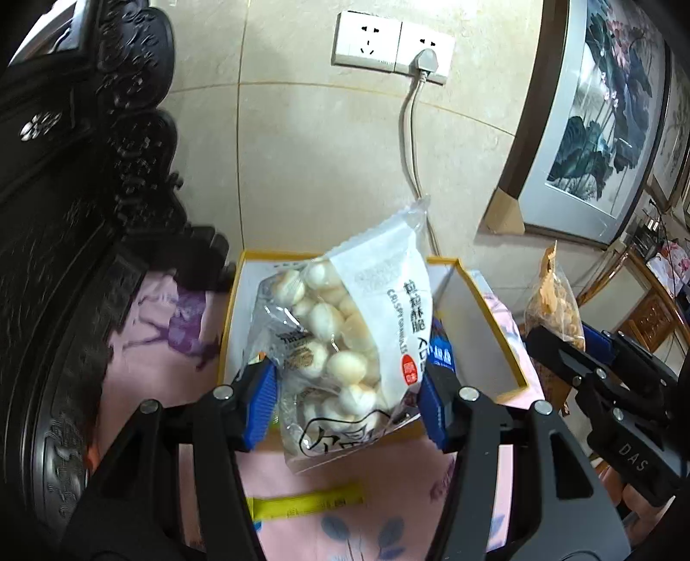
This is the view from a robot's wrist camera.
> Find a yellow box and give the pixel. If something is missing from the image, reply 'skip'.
(492,328)
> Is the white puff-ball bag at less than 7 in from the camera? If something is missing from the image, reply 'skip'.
yes
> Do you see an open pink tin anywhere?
no
